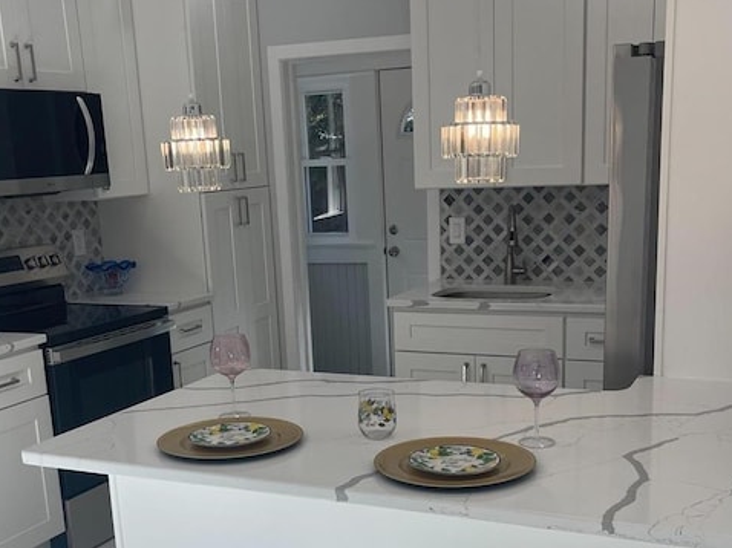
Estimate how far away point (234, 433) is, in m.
2.269
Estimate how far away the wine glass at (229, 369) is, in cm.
240.4
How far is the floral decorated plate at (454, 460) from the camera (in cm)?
201.0
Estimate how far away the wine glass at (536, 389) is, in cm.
207.2
